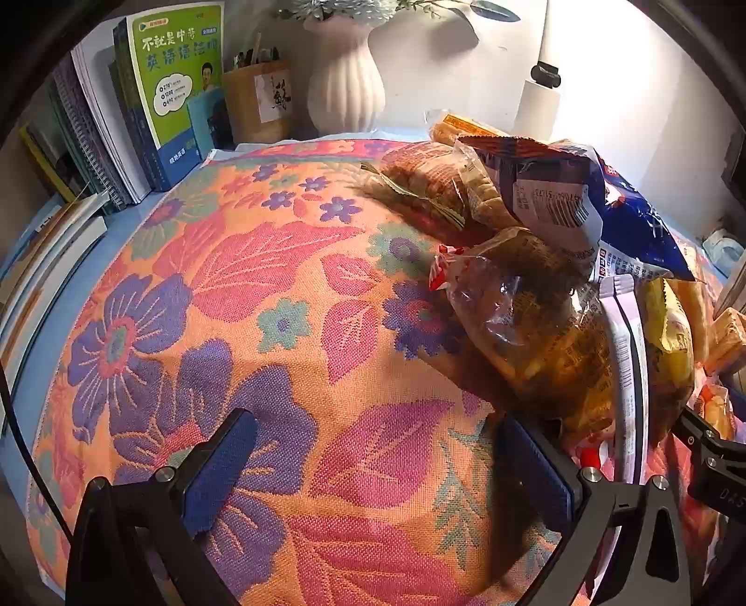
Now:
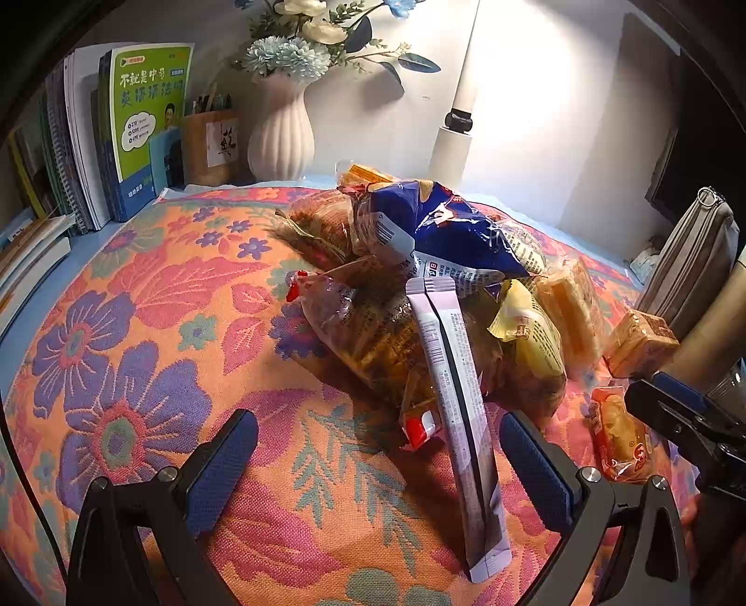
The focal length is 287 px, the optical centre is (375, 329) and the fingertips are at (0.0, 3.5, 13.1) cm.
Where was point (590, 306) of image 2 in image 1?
[705, 302]
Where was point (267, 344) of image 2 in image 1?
[384, 337]
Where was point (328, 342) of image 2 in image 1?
[480, 342]
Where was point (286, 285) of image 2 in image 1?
[393, 257]
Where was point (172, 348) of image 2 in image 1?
[251, 349]
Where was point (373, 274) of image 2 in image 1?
[534, 256]
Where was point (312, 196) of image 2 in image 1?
[406, 148]
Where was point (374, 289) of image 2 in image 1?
[538, 276]
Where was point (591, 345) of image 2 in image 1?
[702, 345]
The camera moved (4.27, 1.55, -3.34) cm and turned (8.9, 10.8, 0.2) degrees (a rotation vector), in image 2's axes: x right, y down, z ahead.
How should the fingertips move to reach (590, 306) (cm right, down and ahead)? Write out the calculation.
Match in image 1: (705, 302)
Lens distortion: too large to triangulate
Depth ~ 16.5 cm
Right of the camera ~ 15.7 cm
Down from the camera ~ -1.7 cm
Offset = (right, down, depth) - fingertips = (15.7, -1.7, 16.5) - (0.0, 3.5, 13.1) = (15.7, -5.2, 3.4) cm
Between the fingers? no
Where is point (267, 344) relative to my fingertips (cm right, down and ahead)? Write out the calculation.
Match in image 1: (384, 337)
Lens distortion: too large to triangulate
Depth ~ 16.0 cm
Right of the camera ~ -6.3 cm
Down from the camera ~ 0.9 cm
Offset = (right, down, depth) - fingertips = (-6.3, 0.9, 16.0) - (0.0, 3.5, 13.1) = (-6.3, -2.6, 2.9) cm
Between the fingers? no
